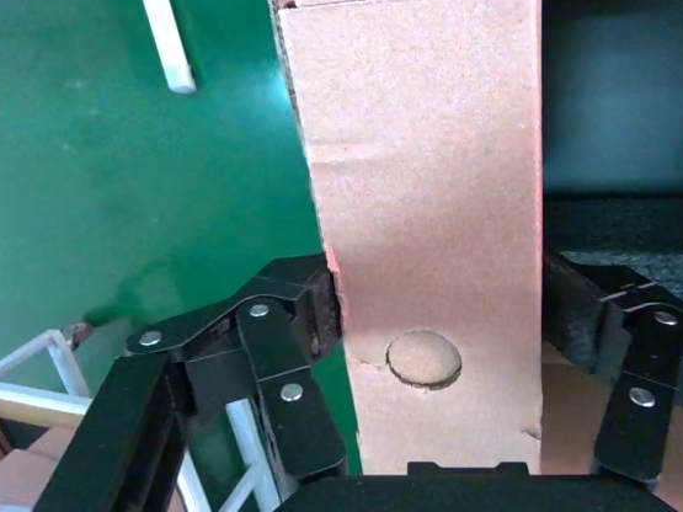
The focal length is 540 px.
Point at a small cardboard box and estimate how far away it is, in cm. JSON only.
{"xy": [426, 193], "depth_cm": 12.7}
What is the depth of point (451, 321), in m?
0.138
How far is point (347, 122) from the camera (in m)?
0.124
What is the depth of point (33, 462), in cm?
121.4
